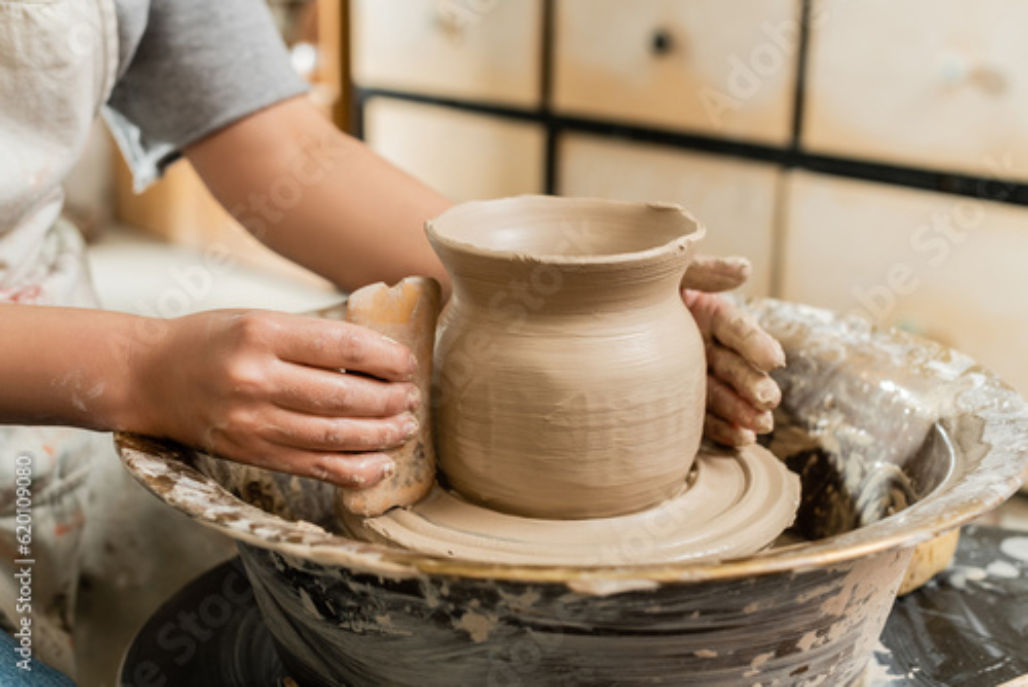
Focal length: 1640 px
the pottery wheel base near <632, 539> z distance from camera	920 millimetres
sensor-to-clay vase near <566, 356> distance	908 millimetres
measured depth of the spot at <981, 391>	1017 millimetres
